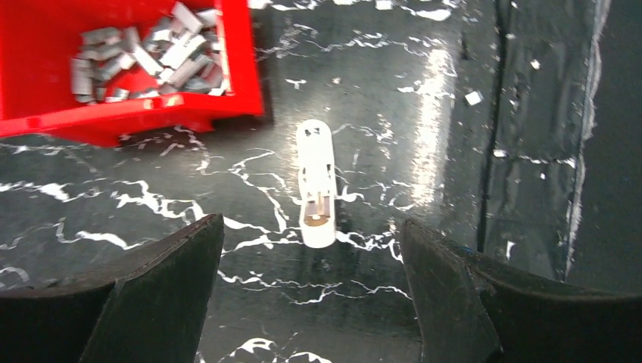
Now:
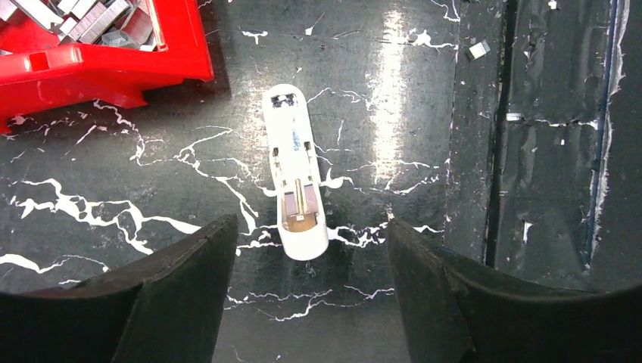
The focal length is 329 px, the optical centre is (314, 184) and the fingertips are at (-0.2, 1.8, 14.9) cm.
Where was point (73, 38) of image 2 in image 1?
[170, 83]
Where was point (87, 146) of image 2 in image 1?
[168, 158]
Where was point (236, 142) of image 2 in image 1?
[276, 161]
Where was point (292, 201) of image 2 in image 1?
[313, 208]
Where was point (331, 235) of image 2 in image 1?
[342, 238]
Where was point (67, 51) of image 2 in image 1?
[173, 97]
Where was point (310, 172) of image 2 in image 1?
[329, 187]
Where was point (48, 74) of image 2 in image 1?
[159, 111]
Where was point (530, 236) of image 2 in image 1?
[512, 253]
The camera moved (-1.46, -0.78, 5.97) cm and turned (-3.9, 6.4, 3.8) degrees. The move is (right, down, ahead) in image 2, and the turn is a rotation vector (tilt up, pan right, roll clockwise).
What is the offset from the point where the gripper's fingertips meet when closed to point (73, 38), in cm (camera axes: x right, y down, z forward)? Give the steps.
In image 1: (170, 83)
Lens distortion: small
Without the rotation = (170, 83) rotated by (3.9, -6.4, -3.8) degrees = (112, 63)
Disparity in x = 112 - 73 = 39 px
Pixels from centre = 112 - 314 = -202 px
Depth = (focal length × move right - pixels from centre × move ahead) / disparity = (329 × (-1.46) - (-202) × 5.97) / 39 = (-480.34 - (-1205.94)) / 39 = 725.6 / 39 = 18.6 cm
Right of the camera ≈ -13.9 cm
Down from the camera ≈ -8.4 cm
From the fingertips = (right, down, depth) - fingertips = (-13.9, -8.4, 18.6) - (-0.2, 1.8, 14.9) = (-13.7, -10.2, 3.7) cm
Between the fingers? no
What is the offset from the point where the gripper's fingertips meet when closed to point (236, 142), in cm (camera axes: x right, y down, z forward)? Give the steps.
In image 1: (276, 161)
Lens distortion: small
Without the rotation = (276, 161) rotated by (3.9, -6.4, -3.8) degrees = (235, 142)
Disparity in x = 235 - 236 = -1 px, too small to triangulate
Estimated depth ≈ 21.2 cm
Right of the camera = (x - centre x) × depth / focal length = (236 - 314) × 21.2 / 329 = -5.0 cm
Down from the camera = (y - centre y) × depth / focal length = (142 - 184) × 21.2 / 329 = -2.7 cm
From the fingertips = (right, down, depth) - fingertips = (-5.0, -2.7, 21.2) - (-0.2, 1.8, 14.9) = (-4.8, -4.5, 6.3) cm
Between the fingers? no
